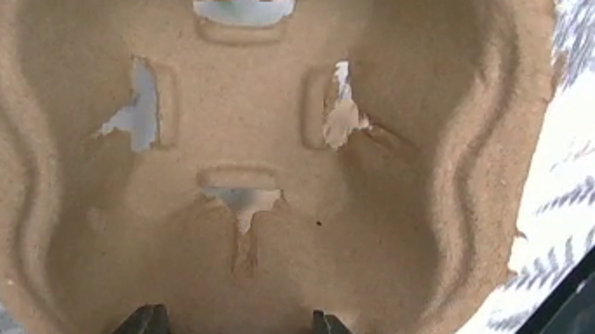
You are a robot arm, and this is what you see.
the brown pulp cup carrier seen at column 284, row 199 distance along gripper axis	4.1 centimeters
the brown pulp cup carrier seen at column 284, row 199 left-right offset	right by 1.1 centimeters
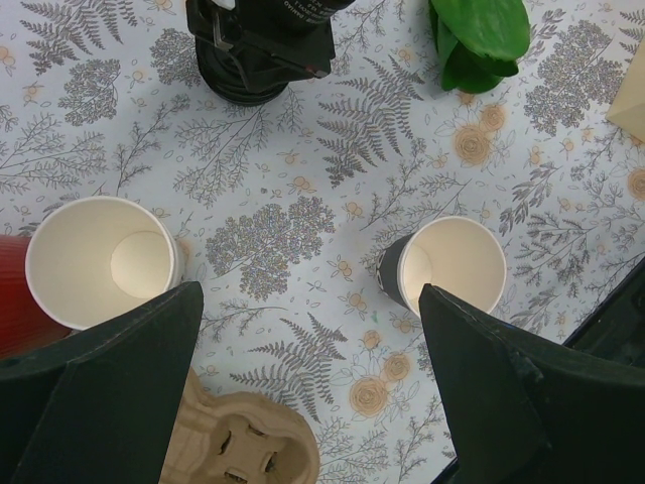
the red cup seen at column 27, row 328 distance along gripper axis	4.7 centimeters
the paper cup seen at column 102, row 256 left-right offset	left by 17.9 centimeters
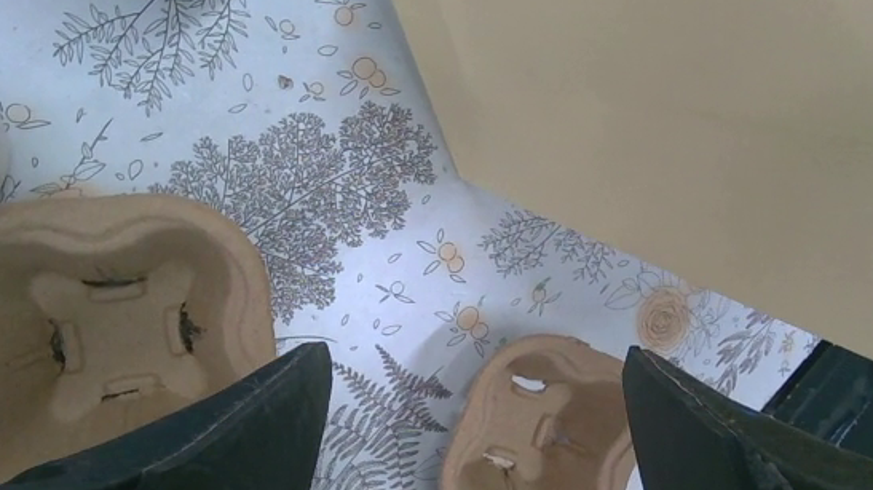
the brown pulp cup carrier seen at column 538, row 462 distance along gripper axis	6.8 centimeters
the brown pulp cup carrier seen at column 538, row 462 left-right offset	right by 3.3 centimeters
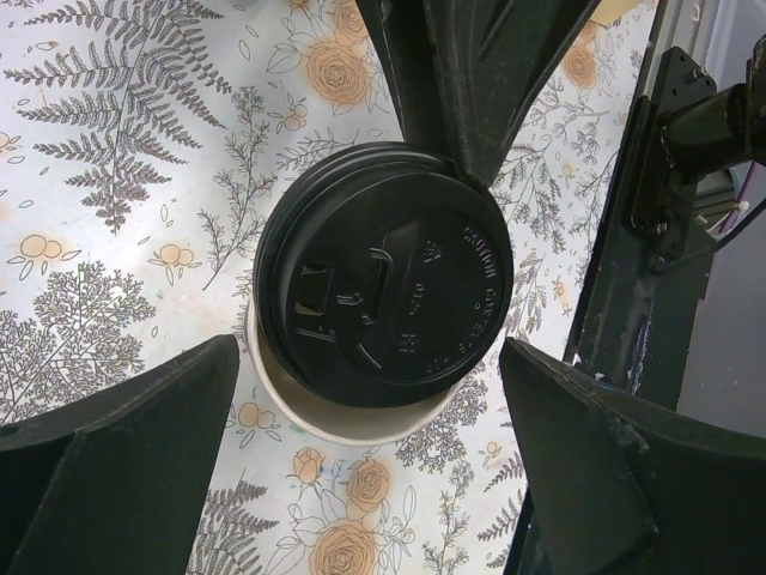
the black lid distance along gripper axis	1.2 centimeters
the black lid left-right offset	right by 0.5 centimeters
